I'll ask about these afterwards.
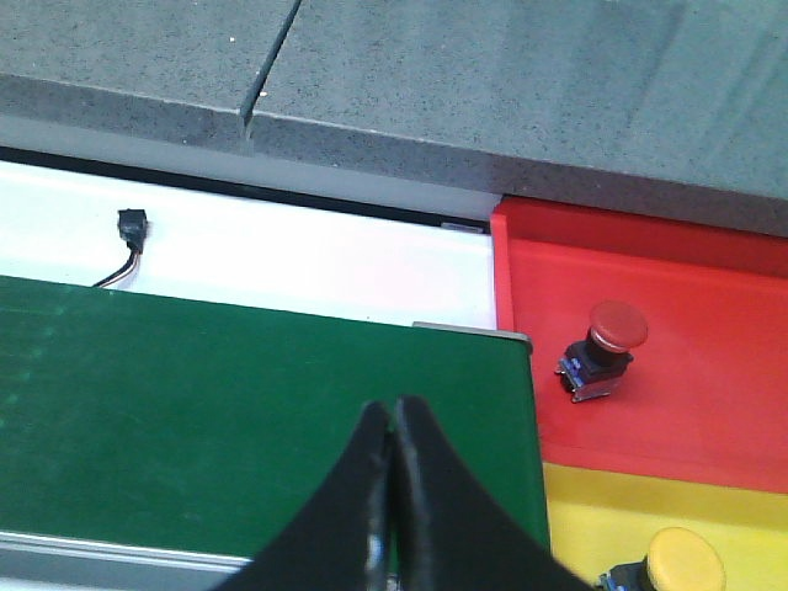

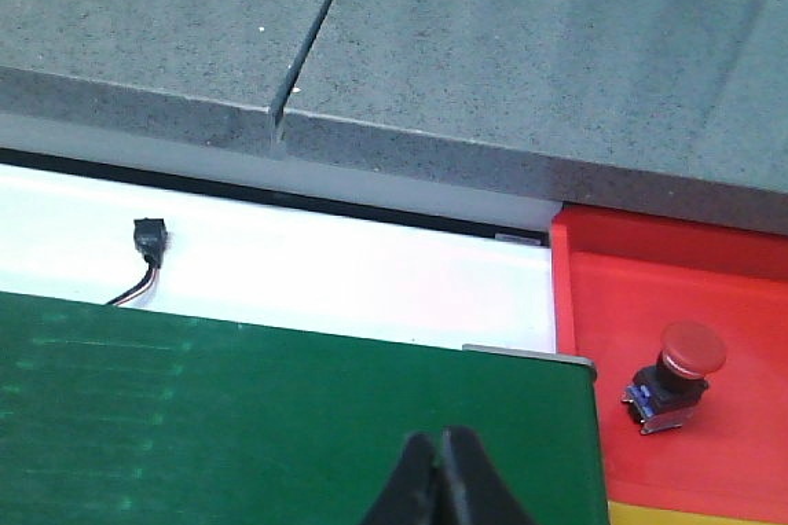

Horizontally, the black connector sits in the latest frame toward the left.
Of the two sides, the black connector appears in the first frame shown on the left.
